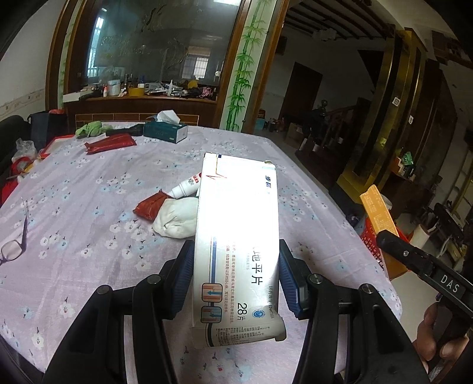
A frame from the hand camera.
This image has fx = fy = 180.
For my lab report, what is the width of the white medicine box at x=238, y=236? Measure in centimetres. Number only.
5.1
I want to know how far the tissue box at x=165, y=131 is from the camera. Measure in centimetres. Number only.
55.8
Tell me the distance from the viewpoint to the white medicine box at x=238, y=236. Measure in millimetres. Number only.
104
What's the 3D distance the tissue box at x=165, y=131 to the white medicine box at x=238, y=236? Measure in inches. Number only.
22.3
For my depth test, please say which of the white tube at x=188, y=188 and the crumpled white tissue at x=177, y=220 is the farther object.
white tube
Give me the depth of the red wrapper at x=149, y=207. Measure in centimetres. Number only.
27.1
